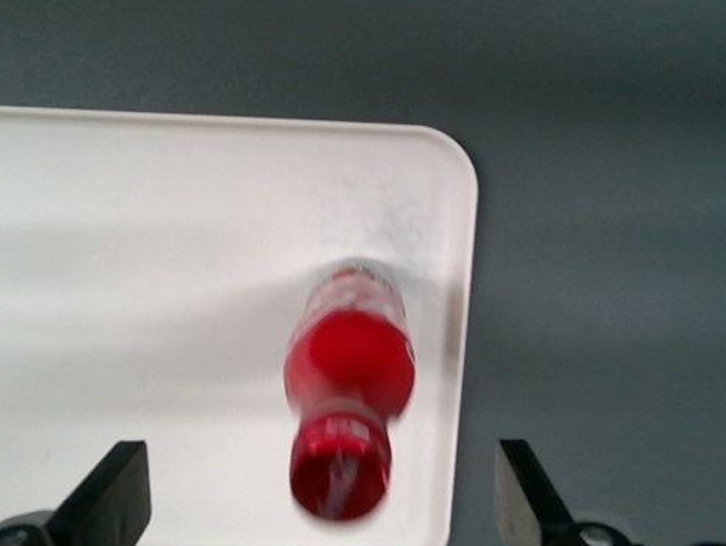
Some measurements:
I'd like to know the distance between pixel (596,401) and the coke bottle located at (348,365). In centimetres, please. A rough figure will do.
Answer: 21 cm.
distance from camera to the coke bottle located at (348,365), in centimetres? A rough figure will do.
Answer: 20 cm.
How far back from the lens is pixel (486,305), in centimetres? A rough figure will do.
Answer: 34 cm.
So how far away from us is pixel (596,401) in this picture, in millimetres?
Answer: 349 mm.
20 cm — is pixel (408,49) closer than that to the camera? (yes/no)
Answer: No.
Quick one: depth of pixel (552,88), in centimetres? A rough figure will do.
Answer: 31 cm.
